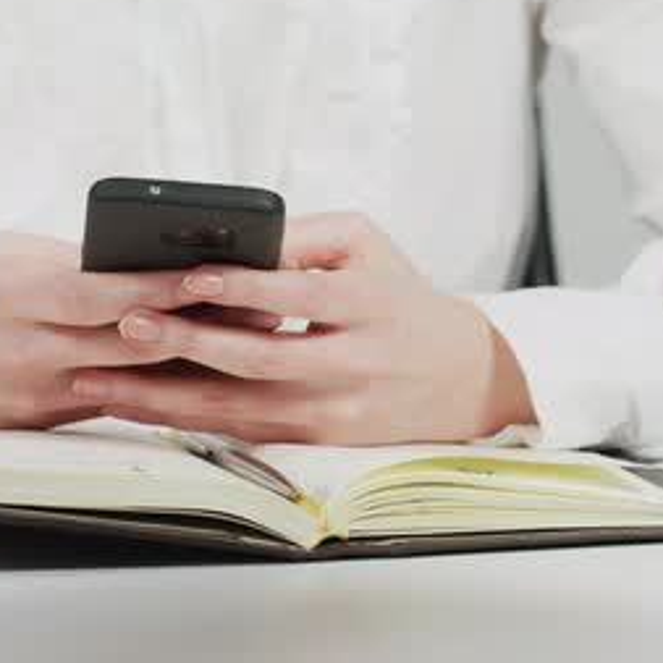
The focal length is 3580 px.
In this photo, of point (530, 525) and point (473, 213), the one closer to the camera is point (530, 525).
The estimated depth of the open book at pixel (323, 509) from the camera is 3.9 feet.
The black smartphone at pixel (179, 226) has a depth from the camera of 4.2 feet.
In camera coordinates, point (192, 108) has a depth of 5.6 feet.
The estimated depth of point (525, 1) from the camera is 6.0 feet.
